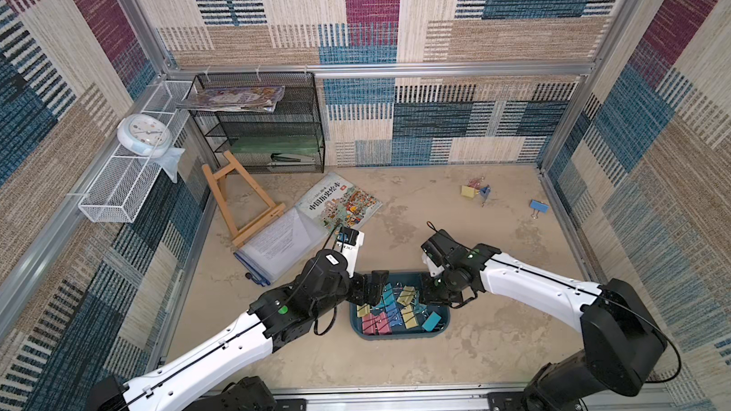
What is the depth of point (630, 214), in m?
0.87
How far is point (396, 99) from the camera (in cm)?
105.8
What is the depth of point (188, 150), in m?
1.09
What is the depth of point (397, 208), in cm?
111.7
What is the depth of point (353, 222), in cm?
107.6
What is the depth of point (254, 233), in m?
1.02
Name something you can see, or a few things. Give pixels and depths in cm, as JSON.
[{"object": "black stapler on shelf", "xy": [276, 157], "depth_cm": 112.4}, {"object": "magazine on rack top", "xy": [264, 99], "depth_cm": 88.5}, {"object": "clear mesh document pouch", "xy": [271, 256], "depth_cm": 100.5}, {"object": "white round clock", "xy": [153, 136], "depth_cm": 77.2}, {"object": "black mesh shelf rack", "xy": [287, 138], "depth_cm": 110.5}, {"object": "wooden tabletop easel", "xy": [239, 239], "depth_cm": 99.2}]
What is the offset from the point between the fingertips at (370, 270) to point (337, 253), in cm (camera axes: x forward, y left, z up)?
-16.8, 5.7, 6.2
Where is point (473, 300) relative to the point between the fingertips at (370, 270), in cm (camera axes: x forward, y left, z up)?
-6.3, -21.0, -4.9
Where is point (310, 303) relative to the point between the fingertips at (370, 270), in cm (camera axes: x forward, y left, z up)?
-20.7, 9.7, -1.3
